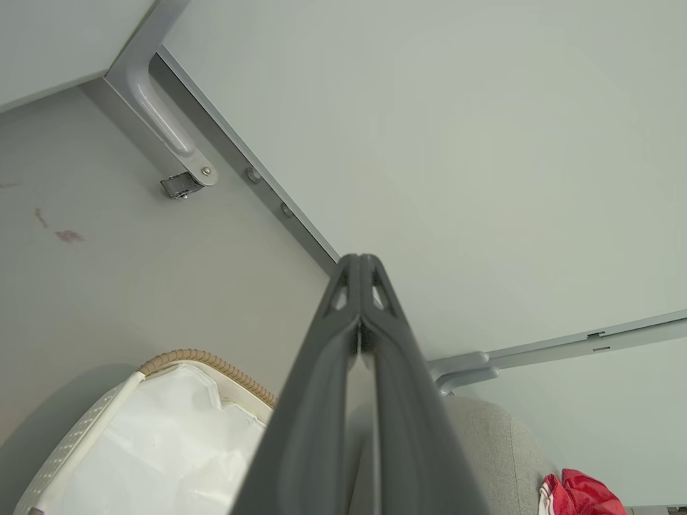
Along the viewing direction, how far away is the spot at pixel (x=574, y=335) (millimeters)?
759
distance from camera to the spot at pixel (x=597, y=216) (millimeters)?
568
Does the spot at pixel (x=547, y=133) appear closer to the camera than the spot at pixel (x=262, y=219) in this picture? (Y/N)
Y
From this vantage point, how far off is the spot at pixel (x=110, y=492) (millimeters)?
345
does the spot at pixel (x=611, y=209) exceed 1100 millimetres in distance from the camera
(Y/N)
N
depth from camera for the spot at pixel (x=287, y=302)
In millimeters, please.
713
